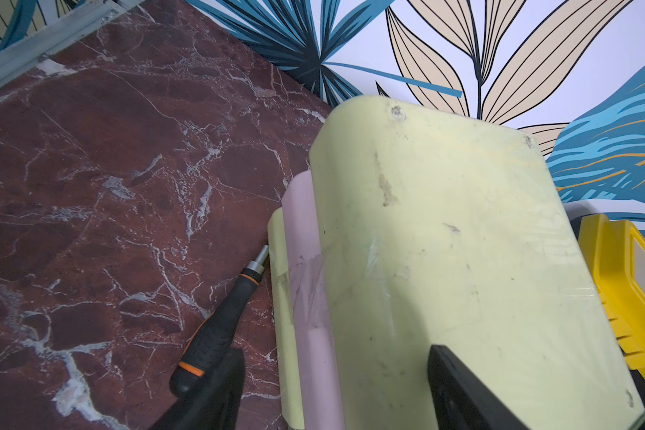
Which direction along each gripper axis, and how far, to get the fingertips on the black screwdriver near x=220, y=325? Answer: left by 0.114 metres, down by 0.111 metres and forward by 0.110 metres
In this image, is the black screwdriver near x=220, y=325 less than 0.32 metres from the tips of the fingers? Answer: yes
